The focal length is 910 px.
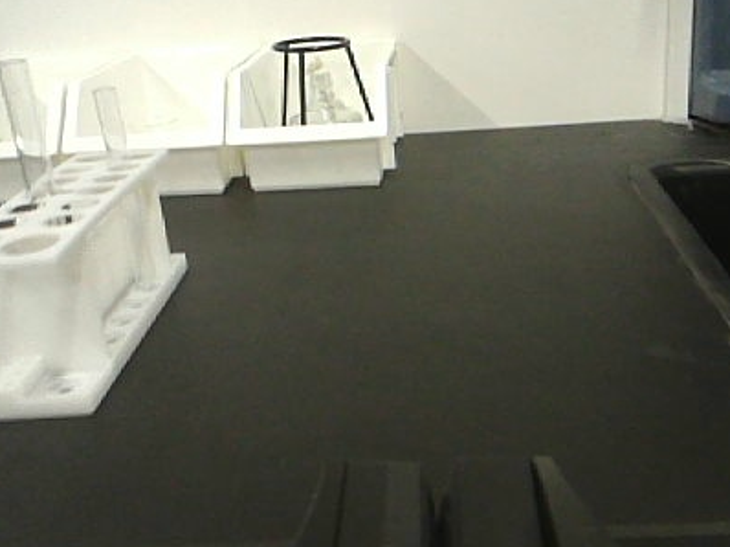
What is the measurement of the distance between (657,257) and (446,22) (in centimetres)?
49.7

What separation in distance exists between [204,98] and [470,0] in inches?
13.15

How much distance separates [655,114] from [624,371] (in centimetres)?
64.6

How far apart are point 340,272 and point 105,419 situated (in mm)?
231

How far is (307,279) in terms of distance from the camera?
68.9 cm

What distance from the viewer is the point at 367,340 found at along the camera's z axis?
0.583 metres

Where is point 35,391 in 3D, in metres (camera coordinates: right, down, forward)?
(-0.189, 0.069, 0.541)

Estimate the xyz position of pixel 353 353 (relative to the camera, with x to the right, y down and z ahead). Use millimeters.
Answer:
(-7, 50, 566)

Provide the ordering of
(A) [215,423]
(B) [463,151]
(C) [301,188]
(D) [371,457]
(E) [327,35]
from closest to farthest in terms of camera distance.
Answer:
(D) [371,457]
(A) [215,423]
(C) [301,188]
(B) [463,151]
(E) [327,35]

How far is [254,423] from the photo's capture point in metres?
0.502

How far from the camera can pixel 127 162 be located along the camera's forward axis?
667 mm

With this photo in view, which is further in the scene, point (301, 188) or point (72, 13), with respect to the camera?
point (72, 13)

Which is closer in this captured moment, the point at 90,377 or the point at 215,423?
the point at 215,423

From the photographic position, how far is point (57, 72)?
3.636 ft

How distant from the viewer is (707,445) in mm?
439

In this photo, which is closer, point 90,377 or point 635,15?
point 90,377

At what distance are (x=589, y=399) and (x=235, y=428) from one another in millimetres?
193

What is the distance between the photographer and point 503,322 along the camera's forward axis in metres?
0.588

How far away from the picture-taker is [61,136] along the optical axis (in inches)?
35.76

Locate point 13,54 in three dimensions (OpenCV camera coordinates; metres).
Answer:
(-0.411, -0.258, 1.112)

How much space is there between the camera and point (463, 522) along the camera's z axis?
104 mm

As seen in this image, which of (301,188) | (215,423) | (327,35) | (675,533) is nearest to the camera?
(675,533)

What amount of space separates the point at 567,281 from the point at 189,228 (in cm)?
36.2
